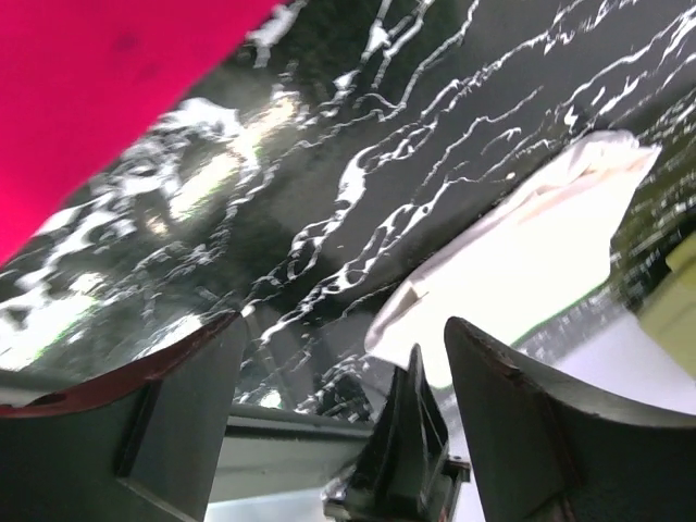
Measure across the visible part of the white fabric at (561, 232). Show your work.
True size ~ 22.9 cm
Opposite edges: (399, 365), (658, 154)
Size in pixels = sqrt((658 - 399)**2 + (365 - 154)**2) = 334 px
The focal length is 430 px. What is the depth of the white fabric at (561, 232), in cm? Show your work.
Distance = focal length * true size / size in pixels = 430 * 22.9 / 334 = 29.5 cm
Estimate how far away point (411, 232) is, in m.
0.270
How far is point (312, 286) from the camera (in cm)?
26.2
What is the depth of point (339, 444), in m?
0.531
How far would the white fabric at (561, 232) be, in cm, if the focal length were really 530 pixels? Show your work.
Distance = focal length * true size / size in pixels = 530 * 22.9 / 334 = 36.3 cm
